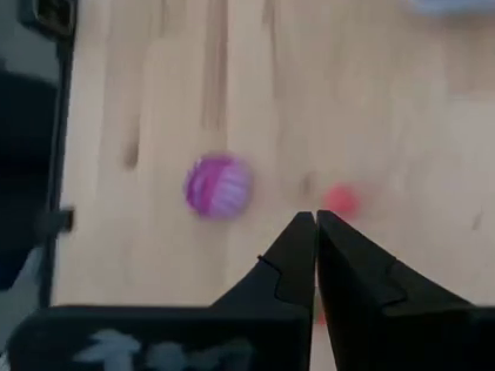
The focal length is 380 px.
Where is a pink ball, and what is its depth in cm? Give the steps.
Location: (220, 177)
Opposite edges: (185, 186), (251, 186)
Size in pixels = 251 - 185 = 66 px
Physical size ~ 5.2 cm
Distance from the camera = focal length * physical size / size in pixels = 380 * 5.2 / 66 = 29.9 cm
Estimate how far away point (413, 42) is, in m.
0.31
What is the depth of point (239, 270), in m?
0.32
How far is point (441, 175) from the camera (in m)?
0.29
